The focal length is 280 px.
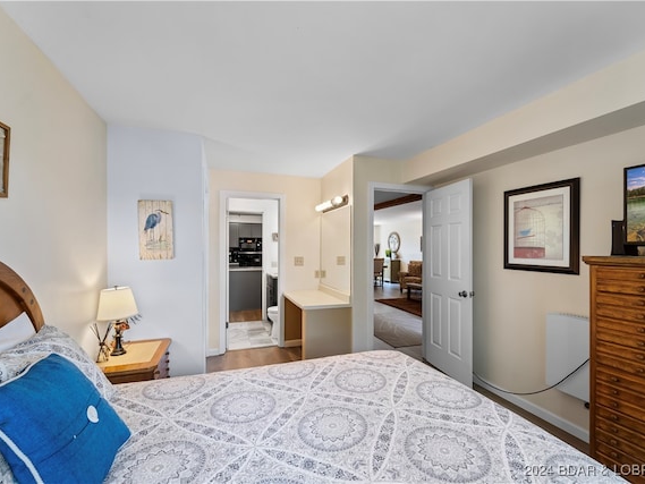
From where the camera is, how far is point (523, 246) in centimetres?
247

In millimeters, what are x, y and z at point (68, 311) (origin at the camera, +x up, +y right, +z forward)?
(-416, -1527, 1710)

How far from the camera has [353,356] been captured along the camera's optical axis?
1.94 metres

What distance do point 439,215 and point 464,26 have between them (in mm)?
2140

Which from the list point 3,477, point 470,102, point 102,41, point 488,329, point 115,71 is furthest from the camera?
point 488,329

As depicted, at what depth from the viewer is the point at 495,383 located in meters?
2.73

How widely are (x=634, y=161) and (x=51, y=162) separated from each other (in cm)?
346

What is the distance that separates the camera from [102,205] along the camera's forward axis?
7.35ft

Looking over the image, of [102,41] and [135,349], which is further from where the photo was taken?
[135,349]

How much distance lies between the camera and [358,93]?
1.86 meters

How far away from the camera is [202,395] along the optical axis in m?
1.42

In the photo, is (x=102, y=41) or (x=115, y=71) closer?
(x=102, y=41)

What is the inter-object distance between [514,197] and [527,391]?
66.4 inches

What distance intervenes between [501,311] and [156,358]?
2.94m

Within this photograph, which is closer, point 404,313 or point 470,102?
point 470,102

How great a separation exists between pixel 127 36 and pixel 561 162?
2929 mm

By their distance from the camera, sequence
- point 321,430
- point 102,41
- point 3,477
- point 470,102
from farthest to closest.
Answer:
point 470,102
point 102,41
point 321,430
point 3,477

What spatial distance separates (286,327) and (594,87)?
12.4 feet

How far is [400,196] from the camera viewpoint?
5345mm

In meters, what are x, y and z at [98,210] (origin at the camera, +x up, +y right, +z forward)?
(0.24, -1.70, 2.16)

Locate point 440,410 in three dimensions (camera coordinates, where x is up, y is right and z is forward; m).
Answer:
(-0.76, 0.53, 1.27)

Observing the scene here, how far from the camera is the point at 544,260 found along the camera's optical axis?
2297 millimetres

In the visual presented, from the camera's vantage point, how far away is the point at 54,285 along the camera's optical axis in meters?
1.57
